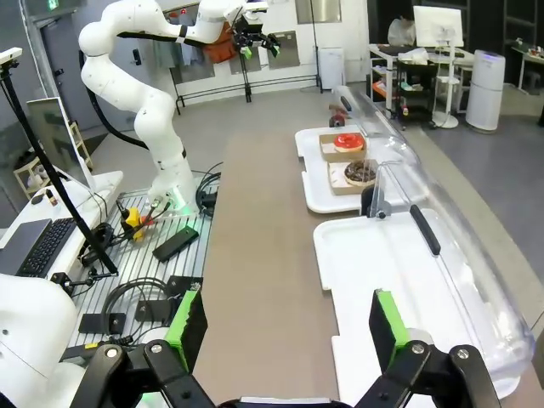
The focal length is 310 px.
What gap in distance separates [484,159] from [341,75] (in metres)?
2.255

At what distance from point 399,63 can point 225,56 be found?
2.238 meters

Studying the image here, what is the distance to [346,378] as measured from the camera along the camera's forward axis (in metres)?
0.410

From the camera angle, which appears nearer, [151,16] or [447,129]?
[151,16]

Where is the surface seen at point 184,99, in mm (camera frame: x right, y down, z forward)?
(-1325, -1608, 4144)

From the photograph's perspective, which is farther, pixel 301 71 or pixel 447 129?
pixel 301 71

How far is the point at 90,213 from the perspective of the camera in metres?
1.021

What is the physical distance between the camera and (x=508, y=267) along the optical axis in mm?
1491

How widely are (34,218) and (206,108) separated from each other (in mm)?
3318

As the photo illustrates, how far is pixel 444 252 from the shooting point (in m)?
0.361

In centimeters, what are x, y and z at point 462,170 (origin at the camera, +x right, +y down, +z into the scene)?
(161.1, -34.9, 231.5)

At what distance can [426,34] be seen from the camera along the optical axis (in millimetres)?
2336

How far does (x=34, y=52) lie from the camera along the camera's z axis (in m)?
2.879

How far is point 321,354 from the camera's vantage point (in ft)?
1.535

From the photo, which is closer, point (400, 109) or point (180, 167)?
point (180, 167)

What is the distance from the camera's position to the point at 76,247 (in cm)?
88.4

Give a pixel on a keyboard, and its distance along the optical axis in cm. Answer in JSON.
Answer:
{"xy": [42, 246], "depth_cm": 88.3}

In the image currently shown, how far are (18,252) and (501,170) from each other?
334.2 centimetres
